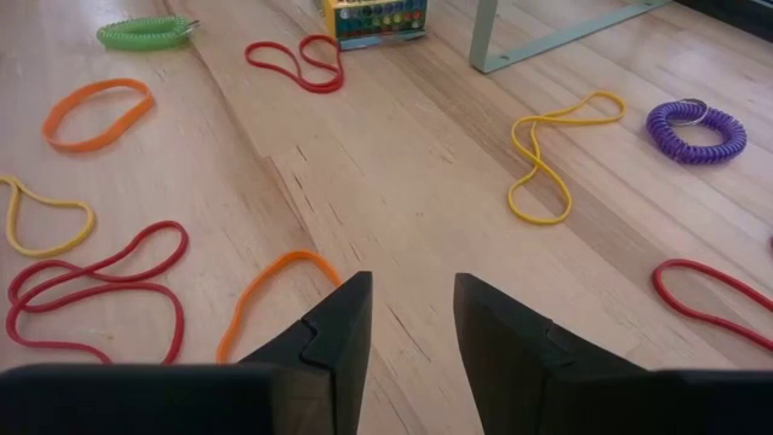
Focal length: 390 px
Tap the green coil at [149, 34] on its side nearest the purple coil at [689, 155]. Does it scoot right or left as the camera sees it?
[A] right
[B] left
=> B
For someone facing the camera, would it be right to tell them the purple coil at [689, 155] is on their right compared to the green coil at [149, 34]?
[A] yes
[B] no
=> B
